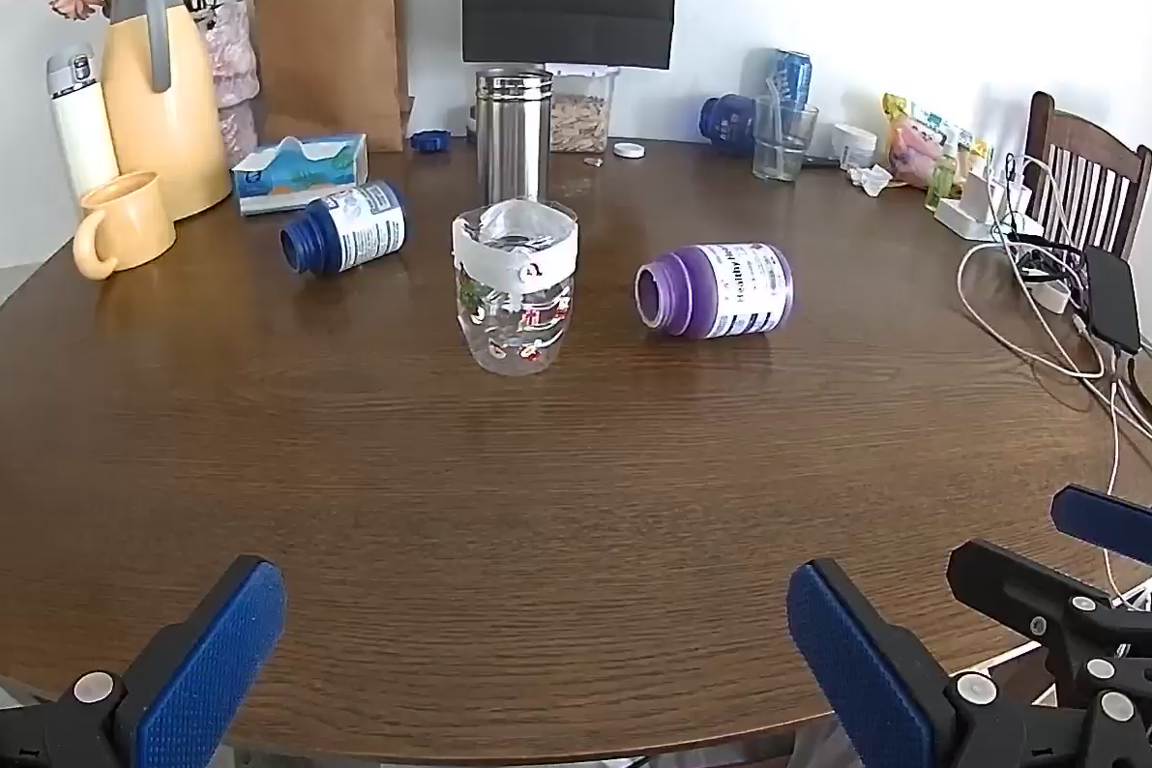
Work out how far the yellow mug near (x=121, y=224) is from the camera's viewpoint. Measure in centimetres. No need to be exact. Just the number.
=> 45
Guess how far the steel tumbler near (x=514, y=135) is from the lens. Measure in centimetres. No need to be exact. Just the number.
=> 44
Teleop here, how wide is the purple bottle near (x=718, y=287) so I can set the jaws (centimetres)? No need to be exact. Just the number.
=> 6
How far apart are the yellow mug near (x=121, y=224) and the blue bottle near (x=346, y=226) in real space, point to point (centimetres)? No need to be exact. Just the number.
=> 25
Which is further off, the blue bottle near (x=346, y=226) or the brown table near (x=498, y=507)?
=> blue bottle
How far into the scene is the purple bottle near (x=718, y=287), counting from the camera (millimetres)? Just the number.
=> 357
